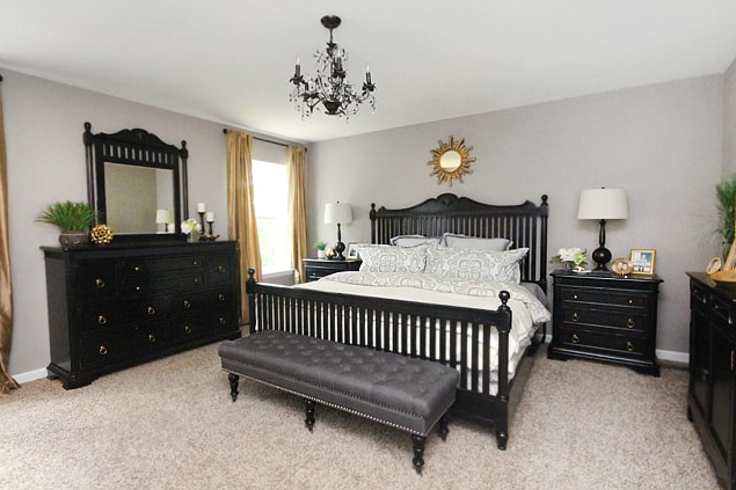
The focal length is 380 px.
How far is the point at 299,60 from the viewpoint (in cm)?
280

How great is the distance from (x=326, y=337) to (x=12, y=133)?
3.02 metres

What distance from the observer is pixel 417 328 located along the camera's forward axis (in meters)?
2.59

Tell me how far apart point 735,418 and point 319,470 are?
1931 millimetres

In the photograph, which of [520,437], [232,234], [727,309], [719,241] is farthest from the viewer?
[232,234]

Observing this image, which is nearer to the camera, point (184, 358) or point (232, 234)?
point (184, 358)

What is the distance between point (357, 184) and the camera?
17.7 ft

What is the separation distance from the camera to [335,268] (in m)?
4.89

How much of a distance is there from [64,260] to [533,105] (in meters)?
4.61

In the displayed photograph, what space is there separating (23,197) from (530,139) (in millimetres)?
4741

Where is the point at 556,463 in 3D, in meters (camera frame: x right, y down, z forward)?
(1.02, 1.18, 2.07)

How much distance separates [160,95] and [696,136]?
496 cm

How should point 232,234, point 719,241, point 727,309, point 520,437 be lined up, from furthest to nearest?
point 232,234 > point 719,241 > point 520,437 > point 727,309

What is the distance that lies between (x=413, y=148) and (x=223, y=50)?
265 cm

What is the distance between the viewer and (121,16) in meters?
2.35

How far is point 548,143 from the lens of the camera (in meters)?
4.06

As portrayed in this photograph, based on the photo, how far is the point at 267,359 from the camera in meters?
2.52

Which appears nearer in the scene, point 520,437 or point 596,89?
point 520,437

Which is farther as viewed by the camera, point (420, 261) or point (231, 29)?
point (420, 261)

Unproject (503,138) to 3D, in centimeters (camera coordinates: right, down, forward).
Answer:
(150, -118, 429)

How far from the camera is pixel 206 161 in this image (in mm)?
4532

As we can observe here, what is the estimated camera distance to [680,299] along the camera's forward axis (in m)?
3.54

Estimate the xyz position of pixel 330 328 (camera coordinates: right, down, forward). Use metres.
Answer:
(-0.29, 0.65, 2.96)
